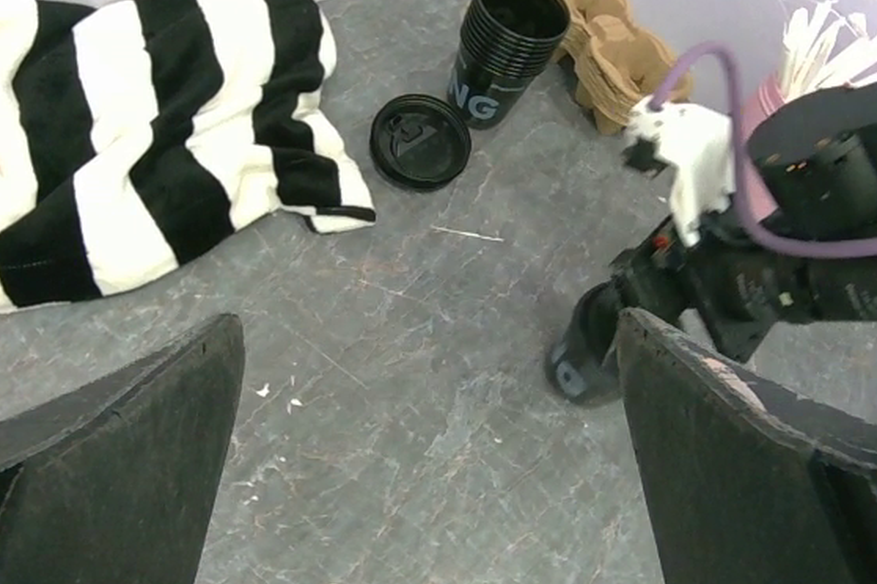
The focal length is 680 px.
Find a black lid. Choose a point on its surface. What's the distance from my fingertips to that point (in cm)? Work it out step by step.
Where the fingertips would meet: at (427, 327), depth ≈ 14.9 cm
Black lid: at (418, 131), depth ≈ 63.7 cm
Forward = object depth - fingertip depth = 63.7 - 14.9 = 48.8 cm
Right of the fingertips ≈ -1.5 cm
Down from the fingertips ≈ -12.3 cm
Distance = √(forward² + right² + down²) = √(48.8² + (-1.5)² + (-12.3)²) = 50.3 cm
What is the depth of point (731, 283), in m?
0.382
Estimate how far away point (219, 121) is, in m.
0.549
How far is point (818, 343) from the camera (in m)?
0.677
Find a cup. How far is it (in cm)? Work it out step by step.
Pixel: (525, 44)
Edge pixels: (460, 31), (540, 71)
Size in the image = √((540 - 460)² + (71 - 31)²) = 89 px
Physical size ≈ 8.0 cm
Distance = focal length × physical size / size in the image = 680 × 8.0 / 89 = 61.1 cm
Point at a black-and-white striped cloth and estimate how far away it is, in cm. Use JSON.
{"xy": [135, 131], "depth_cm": 50.6}
